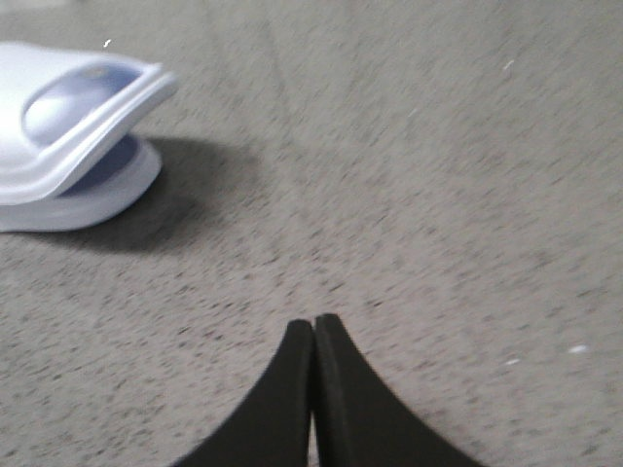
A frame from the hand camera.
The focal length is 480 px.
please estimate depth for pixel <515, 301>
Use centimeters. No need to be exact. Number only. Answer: 20
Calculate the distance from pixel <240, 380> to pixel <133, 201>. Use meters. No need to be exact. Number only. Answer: 0.14
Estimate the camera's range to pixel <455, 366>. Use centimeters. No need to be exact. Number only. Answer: 18
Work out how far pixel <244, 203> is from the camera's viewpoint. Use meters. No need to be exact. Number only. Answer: 0.28
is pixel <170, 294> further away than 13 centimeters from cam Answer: Yes
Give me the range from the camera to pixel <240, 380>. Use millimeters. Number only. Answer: 198
